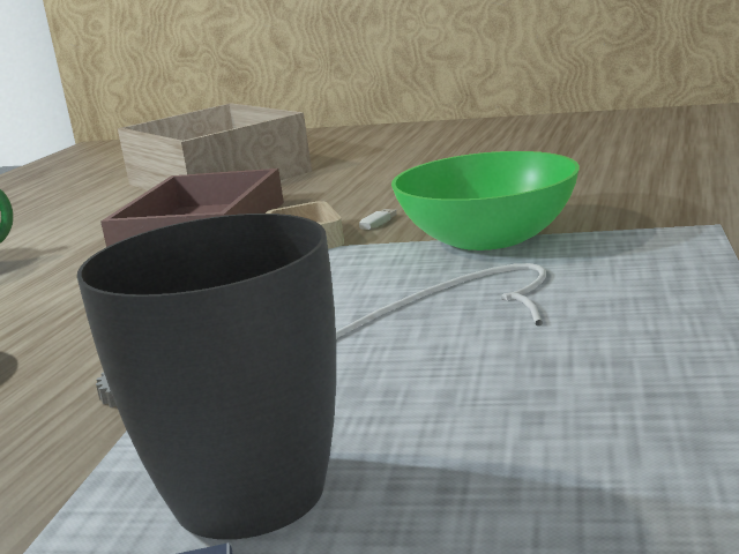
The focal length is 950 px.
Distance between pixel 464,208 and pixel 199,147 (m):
0.361
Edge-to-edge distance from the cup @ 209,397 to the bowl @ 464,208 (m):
0.238
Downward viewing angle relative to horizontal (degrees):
20
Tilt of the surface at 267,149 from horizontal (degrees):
90
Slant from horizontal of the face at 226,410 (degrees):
84
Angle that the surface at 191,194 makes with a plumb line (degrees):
0
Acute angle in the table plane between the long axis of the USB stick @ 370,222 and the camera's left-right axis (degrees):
57
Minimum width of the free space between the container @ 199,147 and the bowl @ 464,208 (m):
0.253
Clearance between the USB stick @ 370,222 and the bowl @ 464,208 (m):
0.046
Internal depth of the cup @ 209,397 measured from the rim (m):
0.108
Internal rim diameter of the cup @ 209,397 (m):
0.095
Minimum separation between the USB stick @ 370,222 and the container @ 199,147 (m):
0.203
